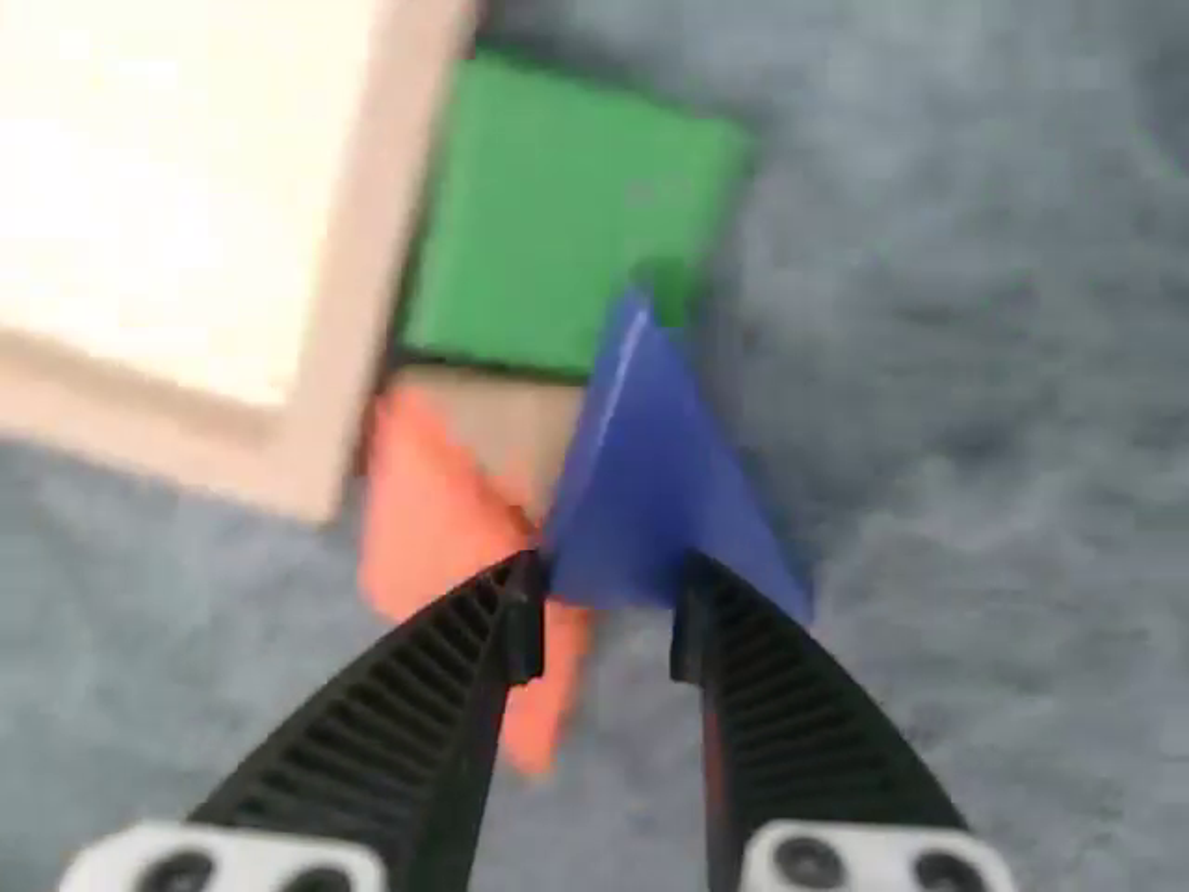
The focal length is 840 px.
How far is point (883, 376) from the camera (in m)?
0.118
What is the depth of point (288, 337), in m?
0.117
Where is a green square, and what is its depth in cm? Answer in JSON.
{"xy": [571, 186], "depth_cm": 10.6}
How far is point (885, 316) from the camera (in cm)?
11.4
